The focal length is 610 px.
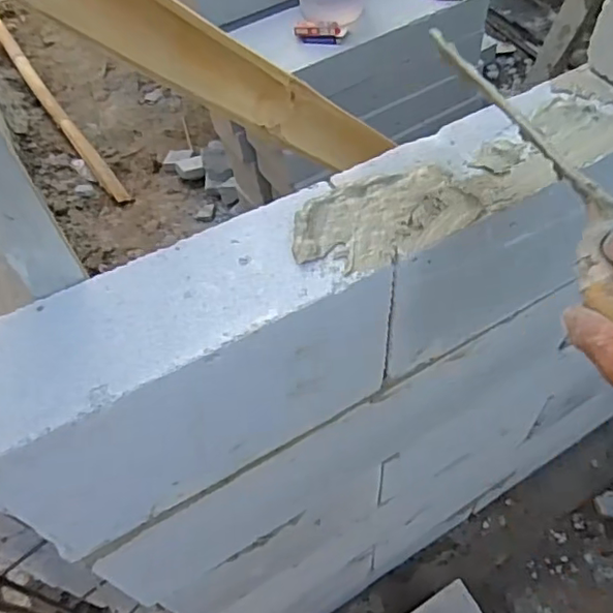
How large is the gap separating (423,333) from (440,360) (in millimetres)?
82

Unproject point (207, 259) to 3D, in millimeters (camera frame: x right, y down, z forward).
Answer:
(-71, -34, 440)

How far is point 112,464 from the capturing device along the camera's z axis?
0.453 m

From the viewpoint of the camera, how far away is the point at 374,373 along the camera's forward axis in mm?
563

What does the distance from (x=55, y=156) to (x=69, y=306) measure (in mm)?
2254

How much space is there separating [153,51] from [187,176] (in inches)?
73.07

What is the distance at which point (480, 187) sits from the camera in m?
0.468

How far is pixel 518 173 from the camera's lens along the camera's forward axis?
1.538ft

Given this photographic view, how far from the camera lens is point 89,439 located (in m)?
0.405

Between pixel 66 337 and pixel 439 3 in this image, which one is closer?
pixel 66 337

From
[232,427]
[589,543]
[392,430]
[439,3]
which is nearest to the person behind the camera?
[232,427]

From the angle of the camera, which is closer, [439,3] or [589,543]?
[439,3]

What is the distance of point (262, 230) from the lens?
0.453 m

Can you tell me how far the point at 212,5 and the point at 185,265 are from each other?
1.058 m

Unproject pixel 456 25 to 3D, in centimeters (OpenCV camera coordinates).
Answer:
(34.2, -64.3, 134.9)

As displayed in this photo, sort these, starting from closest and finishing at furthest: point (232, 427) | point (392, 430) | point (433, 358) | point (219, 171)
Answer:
point (232, 427) → point (433, 358) → point (392, 430) → point (219, 171)

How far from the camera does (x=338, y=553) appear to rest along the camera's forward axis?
1.000 metres

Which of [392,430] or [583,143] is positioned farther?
[392,430]

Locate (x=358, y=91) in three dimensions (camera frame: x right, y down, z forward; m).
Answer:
(0.114, -0.477, 1.324)

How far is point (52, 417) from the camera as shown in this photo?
1.235 feet

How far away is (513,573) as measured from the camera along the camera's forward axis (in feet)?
4.724

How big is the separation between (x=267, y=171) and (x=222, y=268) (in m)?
1.202

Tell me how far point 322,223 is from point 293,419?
0.607ft
